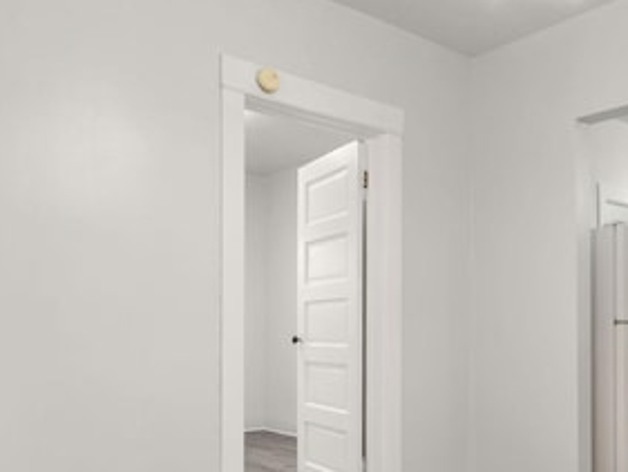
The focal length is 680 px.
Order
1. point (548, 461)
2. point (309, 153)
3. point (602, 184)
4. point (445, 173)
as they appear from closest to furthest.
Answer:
1. point (548, 461)
2. point (445, 173)
3. point (602, 184)
4. point (309, 153)

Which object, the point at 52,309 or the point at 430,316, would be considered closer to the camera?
the point at 52,309

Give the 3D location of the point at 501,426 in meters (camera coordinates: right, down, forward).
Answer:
(1.10, 1.11, 3.77)

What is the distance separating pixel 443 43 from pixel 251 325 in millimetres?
4414

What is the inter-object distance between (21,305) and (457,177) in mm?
2475

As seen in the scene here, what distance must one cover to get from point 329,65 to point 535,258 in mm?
1494

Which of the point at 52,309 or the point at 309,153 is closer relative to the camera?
the point at 52,309

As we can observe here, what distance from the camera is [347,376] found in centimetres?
387

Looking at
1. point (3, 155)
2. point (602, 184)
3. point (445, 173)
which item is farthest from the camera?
point (602, 184)

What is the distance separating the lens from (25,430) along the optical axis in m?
2.68

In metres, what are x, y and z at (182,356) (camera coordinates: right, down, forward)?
(-0.55, 0.53, 3.03)

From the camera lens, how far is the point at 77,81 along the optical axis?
2953 mm

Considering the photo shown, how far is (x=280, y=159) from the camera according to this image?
24.1 feet

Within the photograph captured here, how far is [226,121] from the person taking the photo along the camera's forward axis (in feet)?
10.7

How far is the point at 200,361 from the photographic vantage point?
3.06 m

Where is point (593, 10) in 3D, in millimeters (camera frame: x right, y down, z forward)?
(1469, -1172, 3558)

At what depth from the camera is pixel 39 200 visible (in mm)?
2812

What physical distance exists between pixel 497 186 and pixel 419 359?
1.12m

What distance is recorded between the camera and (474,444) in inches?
154

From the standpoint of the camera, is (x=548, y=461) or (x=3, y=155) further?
(x=548, y=461)

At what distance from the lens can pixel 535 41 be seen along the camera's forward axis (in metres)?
3.87

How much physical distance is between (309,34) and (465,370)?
2061 mm

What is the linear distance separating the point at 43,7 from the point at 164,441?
5.77 feet
